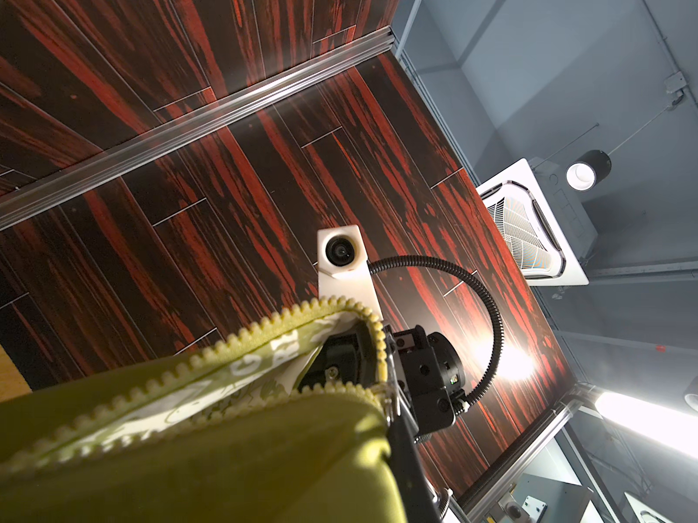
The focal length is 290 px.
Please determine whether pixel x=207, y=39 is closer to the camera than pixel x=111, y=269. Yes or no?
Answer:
Yes
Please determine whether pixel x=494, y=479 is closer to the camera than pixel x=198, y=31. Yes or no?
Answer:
No
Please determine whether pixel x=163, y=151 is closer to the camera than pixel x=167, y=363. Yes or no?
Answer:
No
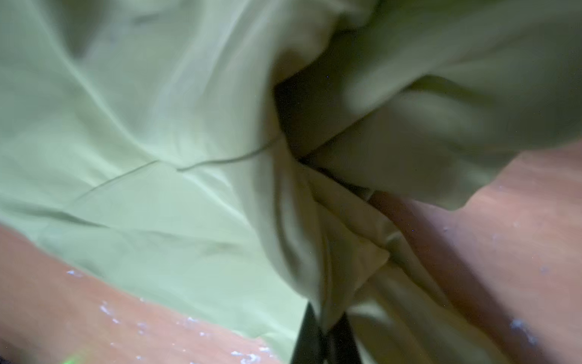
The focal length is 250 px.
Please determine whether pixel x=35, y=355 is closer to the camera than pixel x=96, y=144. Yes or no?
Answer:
No
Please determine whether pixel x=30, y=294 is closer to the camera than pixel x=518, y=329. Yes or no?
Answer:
No
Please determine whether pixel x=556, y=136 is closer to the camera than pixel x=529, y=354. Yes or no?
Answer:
Yes
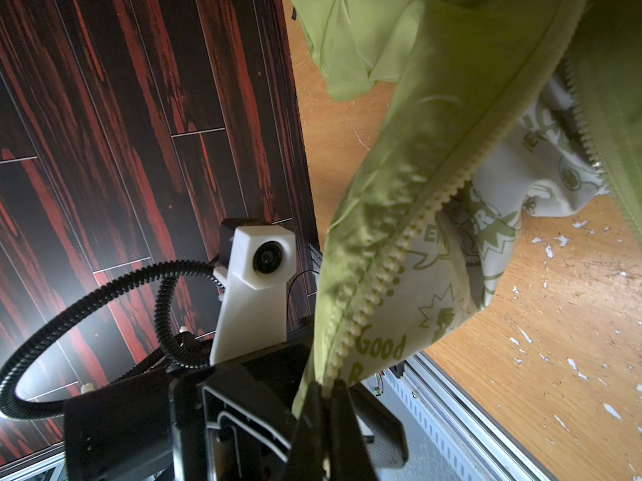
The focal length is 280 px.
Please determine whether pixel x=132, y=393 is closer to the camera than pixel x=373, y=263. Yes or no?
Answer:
No
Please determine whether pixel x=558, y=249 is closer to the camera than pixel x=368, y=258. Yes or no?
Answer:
No
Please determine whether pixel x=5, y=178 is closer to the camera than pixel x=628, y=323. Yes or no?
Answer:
No
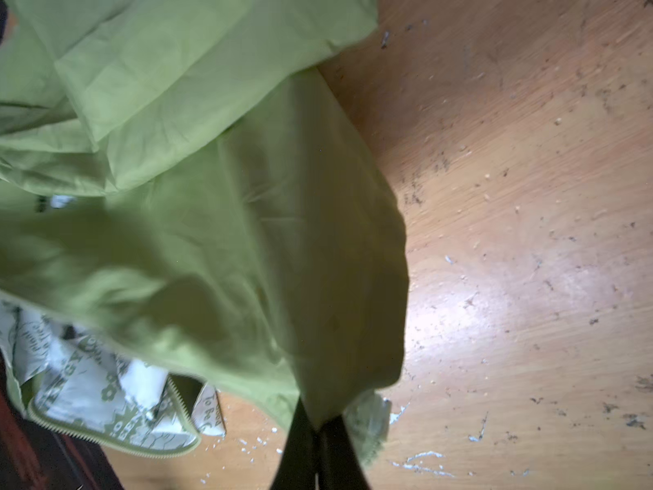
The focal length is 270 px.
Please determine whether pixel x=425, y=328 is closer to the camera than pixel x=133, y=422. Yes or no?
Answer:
Yes
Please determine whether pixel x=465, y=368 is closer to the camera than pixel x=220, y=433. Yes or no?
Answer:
Yes
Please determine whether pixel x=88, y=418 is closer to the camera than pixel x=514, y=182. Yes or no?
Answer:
No
